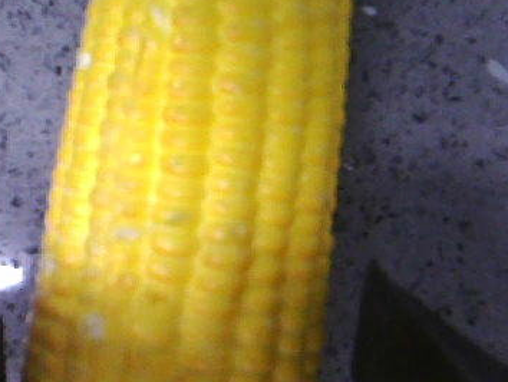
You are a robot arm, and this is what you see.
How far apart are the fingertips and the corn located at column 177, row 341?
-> 1.0 cm.
